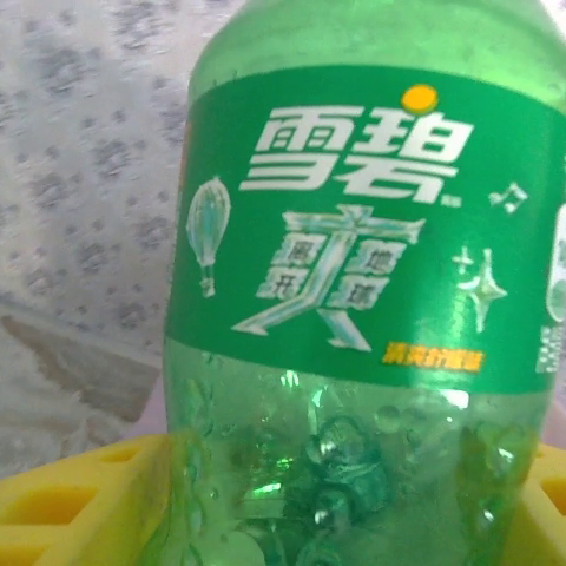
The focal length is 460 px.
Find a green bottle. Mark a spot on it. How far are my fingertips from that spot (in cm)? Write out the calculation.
Where the fingertips would meet: at (312, 457), depth ≈ 9.3 cm
Green bottle: at (386, 152), depth ≈ 6.0 cm
Forward = object depth - fingertip depth = 6.0 - 9.3 = -3.3 cm
Right of the fingertips ≈ 0.9 cm
Down from the fingertips ≈ -5.2 cm
Total distance = sqrt(forward^2 + right^2 + down^2) = sqrt((-3.3)^2 + 0.9^2 + (-5.2)^2) = 6.2 cm
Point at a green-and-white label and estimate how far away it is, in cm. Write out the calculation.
Location: (377, 229)
Opposite edges: (358, 380), (395, 68)
Apparent size = sqrt((395 - 358)^2 + (380 - 68)^2) = 314 px
Physical size ≈ 4.1 cm
Distance from the camera = focal length * physical size / apparent size = 460 * 4.1 / 314 = 6.0 cm
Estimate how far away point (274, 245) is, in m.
0.06
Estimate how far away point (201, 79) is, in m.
0.08
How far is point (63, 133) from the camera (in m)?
0.45
